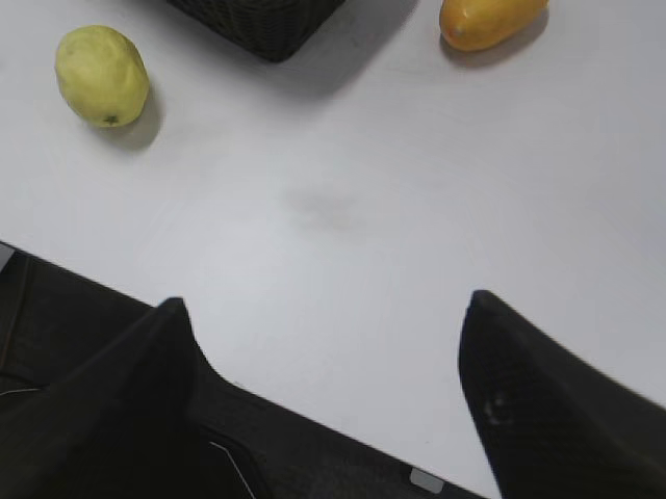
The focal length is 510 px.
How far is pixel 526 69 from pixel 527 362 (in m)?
0.371

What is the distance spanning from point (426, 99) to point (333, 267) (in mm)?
154

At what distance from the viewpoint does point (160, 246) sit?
0.348 metres

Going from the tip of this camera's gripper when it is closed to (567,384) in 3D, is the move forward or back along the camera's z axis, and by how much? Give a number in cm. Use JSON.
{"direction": "back", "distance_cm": 4.0}

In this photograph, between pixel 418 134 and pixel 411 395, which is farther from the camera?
pixel 418 134

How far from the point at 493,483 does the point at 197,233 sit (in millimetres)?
241

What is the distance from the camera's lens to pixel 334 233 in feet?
1.155

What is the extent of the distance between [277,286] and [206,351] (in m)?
0.060

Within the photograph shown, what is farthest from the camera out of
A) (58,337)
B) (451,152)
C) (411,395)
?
(58,337)

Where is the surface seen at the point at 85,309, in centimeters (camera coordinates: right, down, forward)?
(-56.7, 17.9, 116.9)

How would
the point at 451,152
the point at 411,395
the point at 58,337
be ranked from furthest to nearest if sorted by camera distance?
1. the point at 58,337
2. the point at 451,152
3. the point at 411,395

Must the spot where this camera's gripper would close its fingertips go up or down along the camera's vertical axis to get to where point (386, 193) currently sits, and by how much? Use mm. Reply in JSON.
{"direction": "up", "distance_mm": 52}

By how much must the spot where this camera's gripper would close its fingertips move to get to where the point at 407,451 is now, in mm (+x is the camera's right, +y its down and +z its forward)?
(43, 103, 178)

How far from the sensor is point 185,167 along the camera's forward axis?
1.218ft

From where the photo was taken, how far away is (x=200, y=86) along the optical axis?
0.397 meters

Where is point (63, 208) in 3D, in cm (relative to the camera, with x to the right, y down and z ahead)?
(-18.9, -1.5, 35.9)

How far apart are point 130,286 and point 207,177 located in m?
0.092

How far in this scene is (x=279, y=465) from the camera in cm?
106.7

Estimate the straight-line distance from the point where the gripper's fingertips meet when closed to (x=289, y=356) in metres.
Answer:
0.208

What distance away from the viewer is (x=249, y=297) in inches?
13.20

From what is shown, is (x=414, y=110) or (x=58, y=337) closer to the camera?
(x=414, y=110)

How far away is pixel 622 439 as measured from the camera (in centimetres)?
6.7

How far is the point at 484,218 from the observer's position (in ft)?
1.171

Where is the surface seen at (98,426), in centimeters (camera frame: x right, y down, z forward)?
(-3.4, 2.8, 7.3)

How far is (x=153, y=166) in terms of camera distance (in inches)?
14.63

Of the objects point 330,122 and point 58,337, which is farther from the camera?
point 58,337

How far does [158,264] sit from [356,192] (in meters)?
0.144
